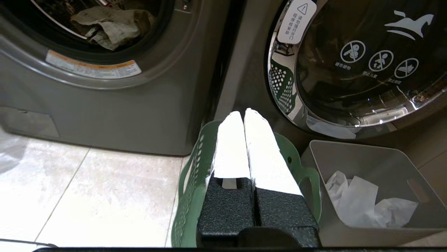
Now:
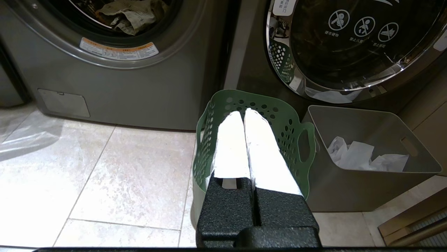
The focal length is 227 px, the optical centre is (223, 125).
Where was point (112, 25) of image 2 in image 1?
[87, 37]
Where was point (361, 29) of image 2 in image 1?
[376, 63]
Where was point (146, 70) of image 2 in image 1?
[125, 91]
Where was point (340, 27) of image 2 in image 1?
[353, 59]
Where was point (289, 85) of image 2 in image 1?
[287, 115]
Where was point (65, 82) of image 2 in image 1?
[28, 99]
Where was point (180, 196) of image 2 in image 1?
[159, 237]
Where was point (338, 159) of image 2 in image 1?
[338, 197]
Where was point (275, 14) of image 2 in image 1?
[280, 40]
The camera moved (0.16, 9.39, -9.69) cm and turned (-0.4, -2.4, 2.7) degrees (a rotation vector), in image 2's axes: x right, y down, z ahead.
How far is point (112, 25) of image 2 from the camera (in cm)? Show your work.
Same point in image 1: (87, 37)
Lens distortion: small
With the camera's turn undone = (87, 37) rotated by (0.4, 2.4, -2.7) degrees = (95, 43)
Shift in y = 43 - 25 = 18 px
Pixels from centre = 43 - 125 = -82 px
Depth = (focal length * move down - pixels from centre * move ahead) / shift = (227 * 9.39 - (-82) * (-9.69)) / 18 = (2131.53 - 794.58) / 18 = 1336.95 / 18 = 74.3 cm
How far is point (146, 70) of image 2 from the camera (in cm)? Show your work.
Same point in image 1: (125, 91)
Lens distortion: small
With the camera's turn undone = (125, 91) rotated by (0.4, 2.4, -2.7) degrees = (134, 94)
Shift in y = 94 - 70 = 24 px
Pixels from centre = 94 - 125 = -31 px
Depth = (focal length * move down - pixels from centre * move ahead) / shift = (227 * 9.39 - (-31) * (-9.69)) / 24 = (2131.53 - 300.39) / 24 = 1831.14 / 24 = 76.3 cm
